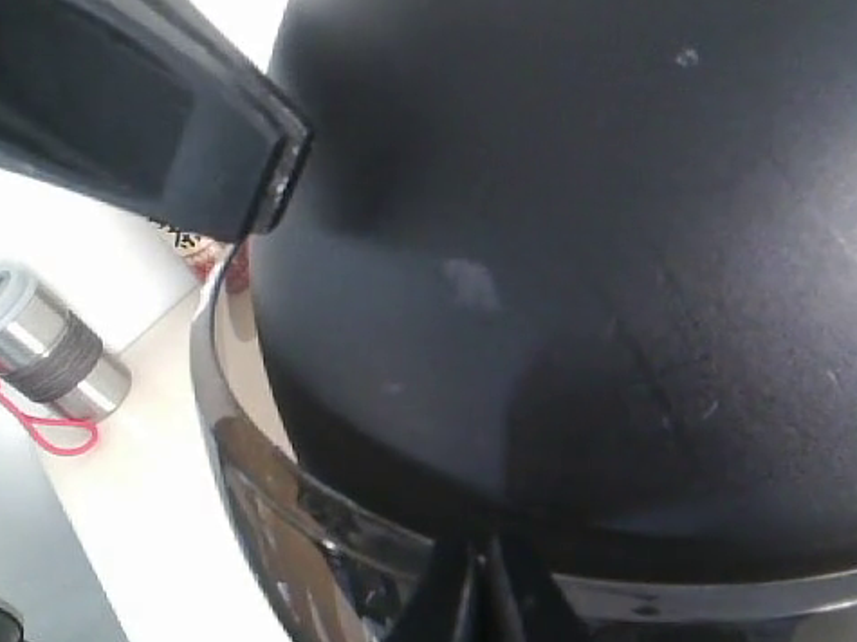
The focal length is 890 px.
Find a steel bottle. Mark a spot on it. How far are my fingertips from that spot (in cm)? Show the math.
Where the fingertips would meet: at (482, 596), depth ~ 12.0 cm
Steel bottle: at (29, 345), depth ~ 75.7 cm
Forward = object depth - fingertip depth = 75.7 - 12.0 = 63.7 cm
Right of the fingertips ~ -38.5 cm
Down from the fingertips ~ -4.5 cm
Straight-line distance = sqrt(forward**2 + right**2 + down**2) = sqrt(63.7**2 + (-38.5)**2 + (-4.5)**2) = 74.6 cm
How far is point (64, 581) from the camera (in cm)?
89.9
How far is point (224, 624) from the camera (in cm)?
61.3
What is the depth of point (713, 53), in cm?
11.6
